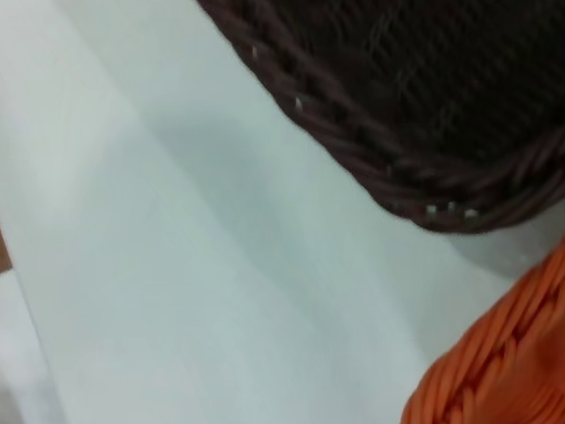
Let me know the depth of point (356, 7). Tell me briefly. Point (356, 7) is at a depth of 0.332 meters.
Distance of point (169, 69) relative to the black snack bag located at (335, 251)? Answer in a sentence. I can't tell, because I don't see any black snack bag.
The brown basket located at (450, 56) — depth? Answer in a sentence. The photo places the brown basket located at (450, 56) at a depth of 0.322 meters.
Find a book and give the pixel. I can't find the book in this picture.
